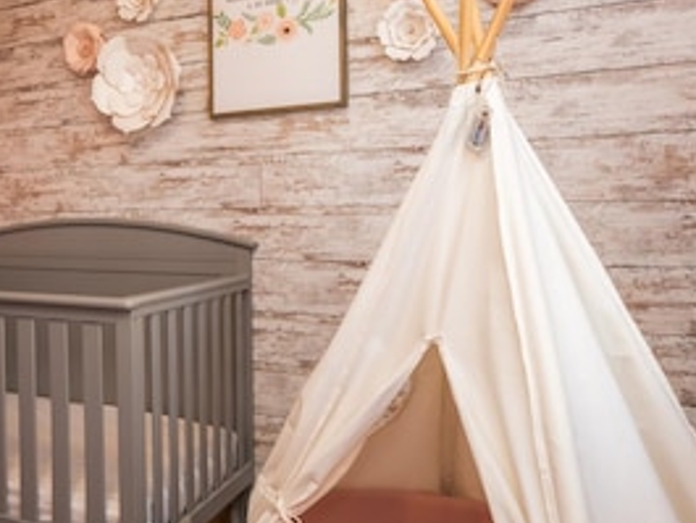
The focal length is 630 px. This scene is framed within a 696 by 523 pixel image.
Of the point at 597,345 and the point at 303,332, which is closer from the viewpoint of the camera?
the point at 597,345

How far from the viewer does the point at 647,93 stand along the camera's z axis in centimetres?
196

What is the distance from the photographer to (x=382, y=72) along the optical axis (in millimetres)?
2098

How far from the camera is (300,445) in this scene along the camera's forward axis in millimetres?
1439

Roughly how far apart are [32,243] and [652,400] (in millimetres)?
2156

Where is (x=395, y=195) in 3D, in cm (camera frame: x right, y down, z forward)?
(12, -22, 213)

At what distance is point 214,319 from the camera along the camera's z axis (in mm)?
2033

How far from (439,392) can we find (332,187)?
747 millimetres

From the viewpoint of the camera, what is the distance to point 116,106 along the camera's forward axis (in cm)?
226

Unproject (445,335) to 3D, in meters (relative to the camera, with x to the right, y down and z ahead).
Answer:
(0.16, 0.13, 1.35)

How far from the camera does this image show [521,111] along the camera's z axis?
2.00 meters

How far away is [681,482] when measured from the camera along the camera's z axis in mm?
1380

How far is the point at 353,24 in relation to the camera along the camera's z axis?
211cm

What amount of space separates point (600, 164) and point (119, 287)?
63.9 inches

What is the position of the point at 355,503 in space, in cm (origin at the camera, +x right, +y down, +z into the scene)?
(-1, 61, 174)

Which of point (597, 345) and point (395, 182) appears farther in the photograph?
point (395, 182)

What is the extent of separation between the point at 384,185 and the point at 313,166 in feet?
0.79

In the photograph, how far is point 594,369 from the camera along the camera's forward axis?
4.16 feet

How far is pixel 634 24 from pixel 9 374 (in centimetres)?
248

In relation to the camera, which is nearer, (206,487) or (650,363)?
(650,363)

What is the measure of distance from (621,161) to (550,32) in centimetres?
41
